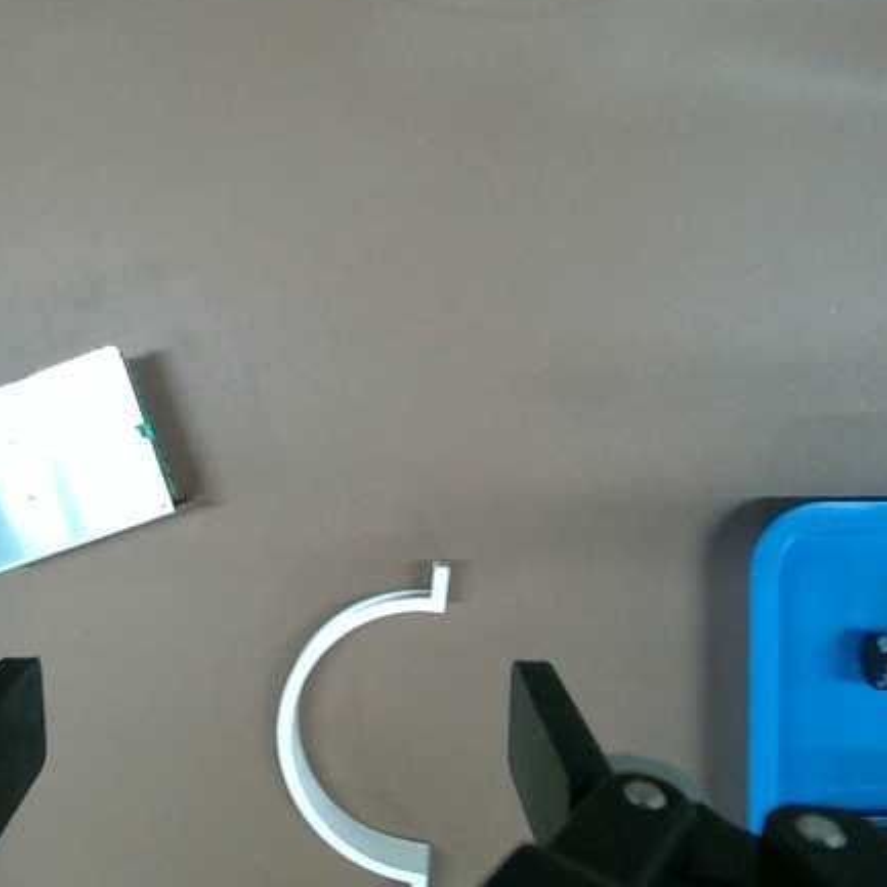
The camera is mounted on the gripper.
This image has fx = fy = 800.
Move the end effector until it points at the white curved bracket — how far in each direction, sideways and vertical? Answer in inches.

Lining up the fingers on the white curved bracket means moving them 1.9 in right and 8.9 in down.

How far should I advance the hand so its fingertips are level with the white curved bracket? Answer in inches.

Ignoring sideways offset, the white curved bracket is ahead of the fingertips along the tool axis by 10.8 in.

